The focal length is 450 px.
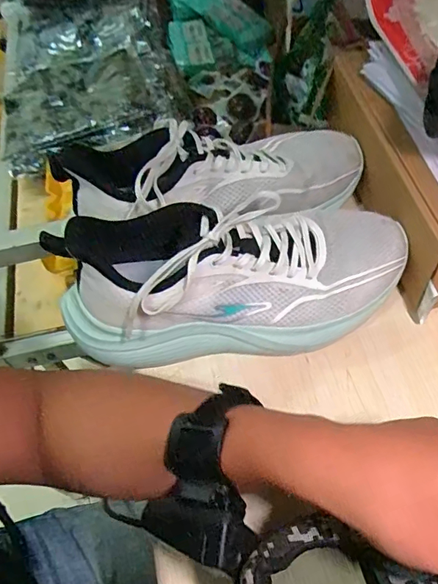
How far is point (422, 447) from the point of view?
22.1 centimetres

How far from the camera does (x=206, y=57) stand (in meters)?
1.269

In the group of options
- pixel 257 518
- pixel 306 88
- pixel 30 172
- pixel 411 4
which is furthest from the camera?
pixel 30 172

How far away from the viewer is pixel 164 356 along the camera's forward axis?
37.8 centimetres

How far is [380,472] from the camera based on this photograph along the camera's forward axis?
215 mm

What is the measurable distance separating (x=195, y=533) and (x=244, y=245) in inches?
8.02

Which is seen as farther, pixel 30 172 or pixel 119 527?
pixel 30 172

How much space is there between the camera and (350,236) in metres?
0.374

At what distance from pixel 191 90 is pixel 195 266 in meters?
0.960

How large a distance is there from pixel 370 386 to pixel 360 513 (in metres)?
0.164

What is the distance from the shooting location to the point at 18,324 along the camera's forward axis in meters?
0.880

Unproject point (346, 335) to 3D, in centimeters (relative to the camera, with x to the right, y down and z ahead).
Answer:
(11.2, 3.9, 38.1)

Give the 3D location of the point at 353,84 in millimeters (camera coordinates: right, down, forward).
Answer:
(135, -201, 464)

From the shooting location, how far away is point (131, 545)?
484 mm

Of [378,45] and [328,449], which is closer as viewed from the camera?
[328,449]

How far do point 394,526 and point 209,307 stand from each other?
7.64 inches

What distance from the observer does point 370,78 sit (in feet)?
1.438

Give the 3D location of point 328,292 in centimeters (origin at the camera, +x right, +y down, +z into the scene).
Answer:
(8.9, 0.2, 35.8)

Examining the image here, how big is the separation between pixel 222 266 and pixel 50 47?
1168 mm

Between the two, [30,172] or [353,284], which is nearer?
[353,284]

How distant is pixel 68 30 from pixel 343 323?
1.219 m

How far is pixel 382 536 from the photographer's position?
0.672ft

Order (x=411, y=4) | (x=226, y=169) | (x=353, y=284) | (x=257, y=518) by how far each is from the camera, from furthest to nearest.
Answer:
(x=411, y=4)
(x=226, y=169)
(x=353, y=284)
(x=257, y=518)
